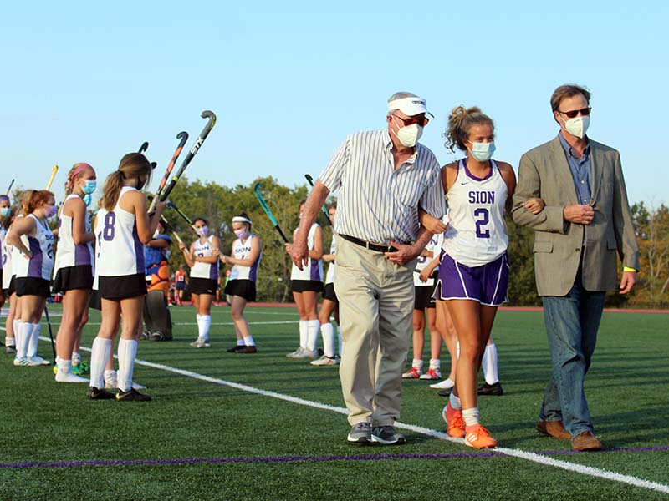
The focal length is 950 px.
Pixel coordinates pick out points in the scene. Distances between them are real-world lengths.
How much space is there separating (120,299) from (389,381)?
300 cm

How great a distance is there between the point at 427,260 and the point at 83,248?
15.1 feet

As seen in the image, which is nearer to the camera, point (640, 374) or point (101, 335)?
point (101, 335)

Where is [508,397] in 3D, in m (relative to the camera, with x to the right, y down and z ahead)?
(1.66, 1.40, 9.12)

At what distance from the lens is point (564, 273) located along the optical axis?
241 inches

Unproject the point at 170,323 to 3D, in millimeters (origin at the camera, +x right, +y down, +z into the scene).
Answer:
(-2998, 1335, 17382)

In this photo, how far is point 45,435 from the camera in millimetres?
6306

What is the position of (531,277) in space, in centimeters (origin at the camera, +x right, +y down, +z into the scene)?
(1317, 182, 6407)

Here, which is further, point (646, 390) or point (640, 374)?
point (640, 374)

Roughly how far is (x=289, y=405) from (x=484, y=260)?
2.54 m

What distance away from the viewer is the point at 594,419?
298 inches

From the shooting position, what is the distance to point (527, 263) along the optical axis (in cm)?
6682

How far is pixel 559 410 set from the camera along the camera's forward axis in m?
6.40

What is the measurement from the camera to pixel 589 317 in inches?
246

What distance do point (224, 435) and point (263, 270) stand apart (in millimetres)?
58785

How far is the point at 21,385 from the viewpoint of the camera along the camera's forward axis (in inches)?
368

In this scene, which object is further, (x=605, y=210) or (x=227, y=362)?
(x=227, y=362)

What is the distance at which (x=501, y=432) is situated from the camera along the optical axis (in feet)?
22.1

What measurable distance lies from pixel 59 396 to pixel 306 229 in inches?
140

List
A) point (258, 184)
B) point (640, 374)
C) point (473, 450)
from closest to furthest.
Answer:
1. point (473, 450)
2. point (640, 374)
3. point (258, 184)

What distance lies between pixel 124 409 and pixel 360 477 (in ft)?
10.8

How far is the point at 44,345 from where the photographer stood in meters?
15.0

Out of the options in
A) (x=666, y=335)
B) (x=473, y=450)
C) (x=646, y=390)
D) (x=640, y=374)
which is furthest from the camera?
(x=666, y=335)
